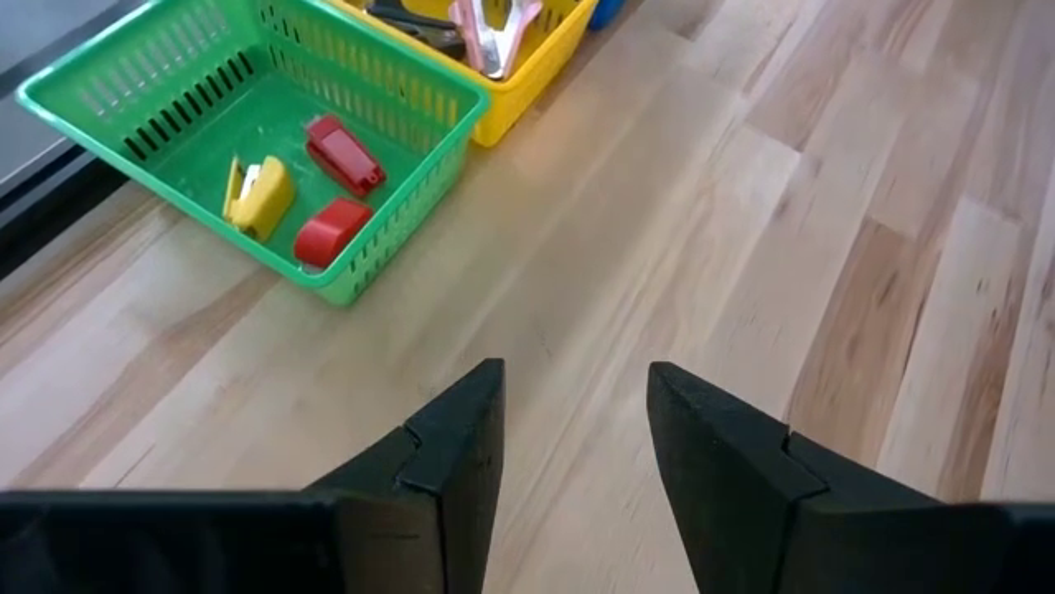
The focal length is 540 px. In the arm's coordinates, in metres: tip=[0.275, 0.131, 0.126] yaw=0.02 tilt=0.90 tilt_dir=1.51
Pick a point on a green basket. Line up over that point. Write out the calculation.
Green basket: pixel (200, 84)
Where the gripper would land: (528, 507)
Gap right in the picture ≈ -0.166 m
Gap up in the picture ≈ 0.186 m
Picture right, in the arm's axes = (cos(yaw), sin(yaw)) = (cos(0.02), sin(0.02)) = (1.000, 0.020)
Picture up, in the arm's axes = (-sin(yaw), cos(yaw)) = (-0.020, 1.000)
Move = gap right × picture right + gap up × picture up = -0.166 × (1.000, 0.020) + 0.186 × (-0.020, 1.000) = (-0.170, 0.183) m
Goal = tip + move = (0.275, 0.131) + (-0.170, 0.183) = (0.105, 0.314) m
Length of the move = √((-0.170)² + 0.183²) = 0.250 m
Lined up already (within 0.02 m)? 0.250 ≥ 0.02, so no
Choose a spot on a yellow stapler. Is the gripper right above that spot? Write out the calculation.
Yellow stapler: pixel (257, 200)
Where the gripper would land: (528, 507)
Gap right in the picture ≈ -0.124 m
Gap up in the picture ≈ 0.120 m
Picture right, in the arm's axes = (cos(yaw), sin(yaw)) = (cos(0.02), sin(0.02)) = (1.000, 0.020)
Picture up, in the arm's axes = (-sin(yaw), cos(yaw)) = (-0.020, 1.000)
Move = gap right × picture right + gap up × picture up = -0.124 × (1.000, 0.020) + 0.120 × (-0.020, 1.000) = (-0.126, 0.118) m
Goal = tip + move = (0.275, 0.131) + (-0.126, 0.118) = (0.149, 0.249) m
Length of the move = √((-0.126)² + 0.118²) = 0.173 m
Lined up (within 0.02 m)? 0.173 ≥ 0.02, so no
